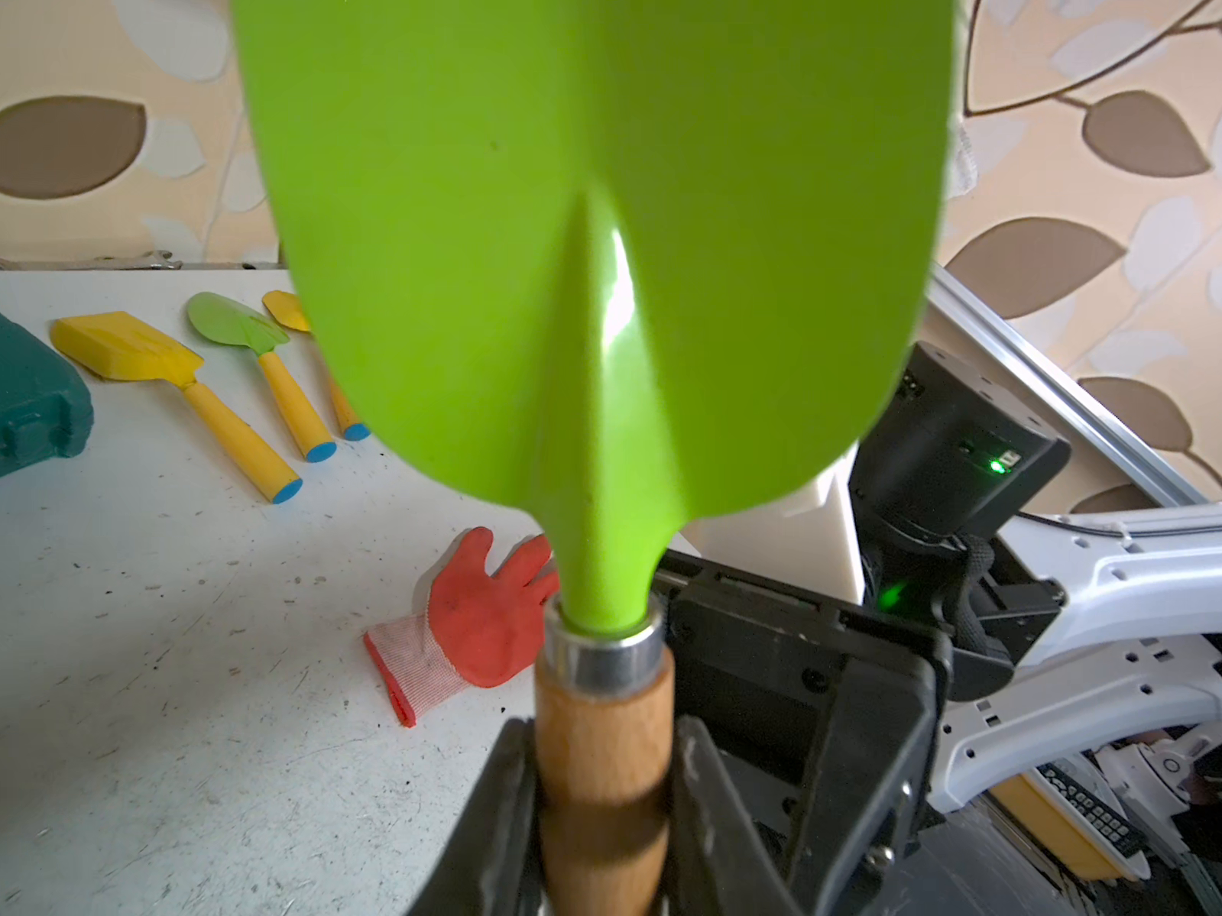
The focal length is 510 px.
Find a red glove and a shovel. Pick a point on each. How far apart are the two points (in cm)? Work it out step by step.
Red glove: at (476, 640), depth ≈ 40.5 cm
Shovel: at (124, 351), depth ≈ 37.8 cm
Gap across the image ≈ 33.0 cm
Depth gap = 40.5 − 37.8 = 2.7 cm
Straight-line distance = √(gap across the image² + depth gap²) = √(33.0² + 2.7²) = 33.1 cm
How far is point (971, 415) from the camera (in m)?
0.172
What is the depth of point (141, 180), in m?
0.456
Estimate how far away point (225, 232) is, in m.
0.542
